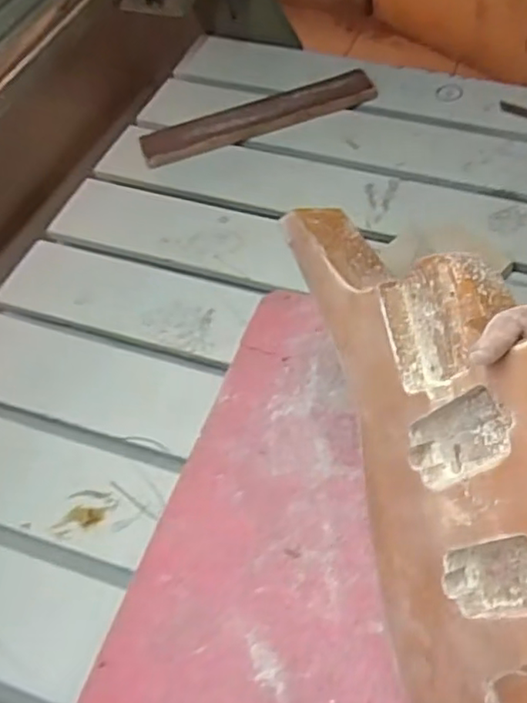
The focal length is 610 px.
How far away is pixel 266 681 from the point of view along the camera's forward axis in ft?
1.526

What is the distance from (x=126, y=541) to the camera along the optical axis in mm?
562

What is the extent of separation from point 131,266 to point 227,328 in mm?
148

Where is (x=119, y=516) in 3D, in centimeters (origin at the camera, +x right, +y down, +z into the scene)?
(-11.7, 14.5, 57.7)

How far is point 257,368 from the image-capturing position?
61.1 cm

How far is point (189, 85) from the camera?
0.860 meters

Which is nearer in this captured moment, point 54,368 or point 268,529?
point 268,529

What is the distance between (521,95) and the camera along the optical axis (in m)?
0.755

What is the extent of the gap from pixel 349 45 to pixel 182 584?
2.312m

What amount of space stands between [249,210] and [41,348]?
0.269 meters

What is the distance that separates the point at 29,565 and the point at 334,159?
1.776ft

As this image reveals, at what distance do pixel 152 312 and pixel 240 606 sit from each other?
12.78 inches

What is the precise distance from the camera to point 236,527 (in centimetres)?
53.4

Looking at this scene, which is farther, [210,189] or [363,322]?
[210,189]

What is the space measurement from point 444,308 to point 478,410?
6.2 cm

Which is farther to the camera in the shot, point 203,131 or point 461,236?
point 203,131

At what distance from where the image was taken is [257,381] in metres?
0.603

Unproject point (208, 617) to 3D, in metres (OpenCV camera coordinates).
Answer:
(-0.037, 0.209, 0.500)

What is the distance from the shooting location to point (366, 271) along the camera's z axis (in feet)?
1.383

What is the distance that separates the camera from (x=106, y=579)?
547 millimetres

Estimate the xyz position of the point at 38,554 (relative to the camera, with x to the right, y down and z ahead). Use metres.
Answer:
(-0.181, 0.173, 0.574)

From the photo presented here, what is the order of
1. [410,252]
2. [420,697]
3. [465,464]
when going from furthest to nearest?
[410,252], [420,697], [465,464]

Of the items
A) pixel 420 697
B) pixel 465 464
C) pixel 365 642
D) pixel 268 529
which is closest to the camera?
pixel 465 464
